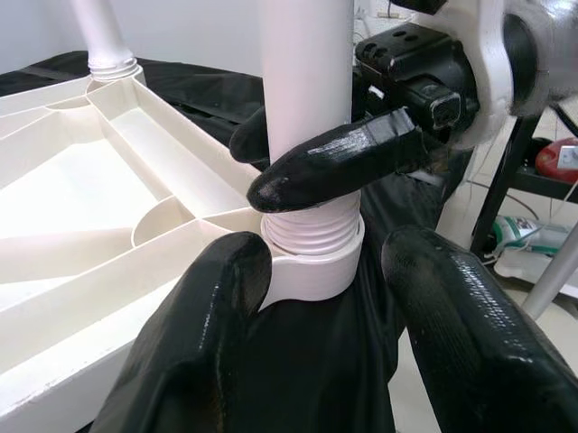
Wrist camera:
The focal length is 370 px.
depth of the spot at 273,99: 13.6 cm
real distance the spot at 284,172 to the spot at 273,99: 3.1 cm
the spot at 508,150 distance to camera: 81.8 cm
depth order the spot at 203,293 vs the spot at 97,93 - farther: the spot at 97,93
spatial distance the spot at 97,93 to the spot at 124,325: 25.6 cm
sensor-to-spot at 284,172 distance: 12.5 cm
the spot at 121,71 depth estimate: 33.4 cm
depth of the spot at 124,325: 13.1 cm
